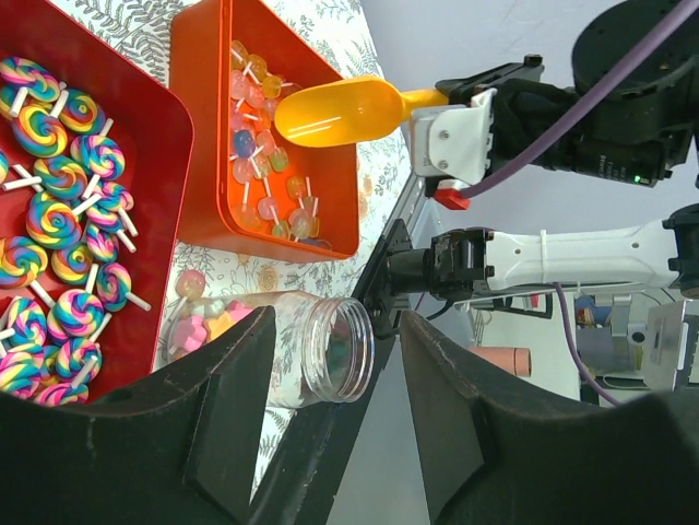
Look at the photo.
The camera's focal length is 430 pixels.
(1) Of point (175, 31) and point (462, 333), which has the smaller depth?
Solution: Point (175, 31)
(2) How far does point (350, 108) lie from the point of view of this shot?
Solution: Approximately 40.7 cm
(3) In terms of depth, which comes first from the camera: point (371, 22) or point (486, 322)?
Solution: Point (371, 22)
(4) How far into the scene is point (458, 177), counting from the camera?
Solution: Approximately 28.6 cm
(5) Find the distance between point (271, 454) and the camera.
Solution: Approximately 37.7 cm
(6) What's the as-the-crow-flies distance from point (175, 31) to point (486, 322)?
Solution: Approximately 276.4 cm
